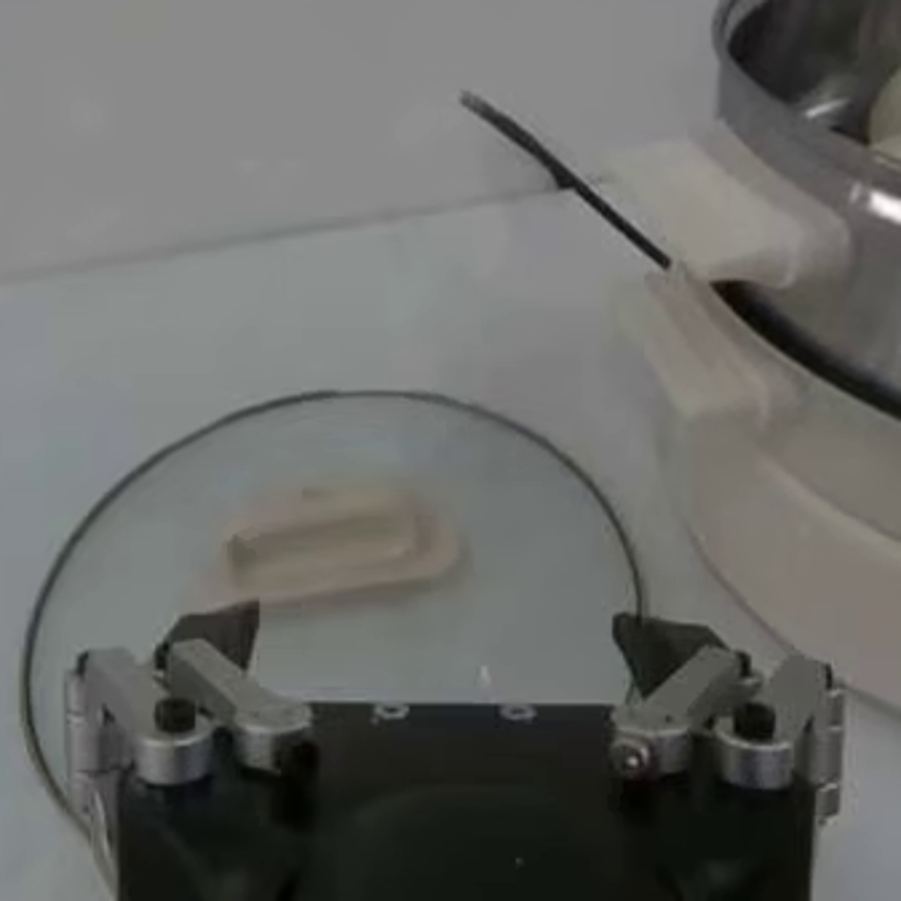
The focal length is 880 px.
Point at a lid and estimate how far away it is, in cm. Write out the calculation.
Position in the image: (338, 562)
Edge pixels: (39, 603), (620, 526)
Size in the image = √((620 - 39)² + (603 - 526)²) = 586 px
Actual size ≈ 28.1 cm
Distance from the camera = focal length × actual size / size in the image = 880 × 28.1 / 586 = 42.2 cm
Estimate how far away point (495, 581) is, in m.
0.41
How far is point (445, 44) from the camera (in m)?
0.59
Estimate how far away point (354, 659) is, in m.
0.39
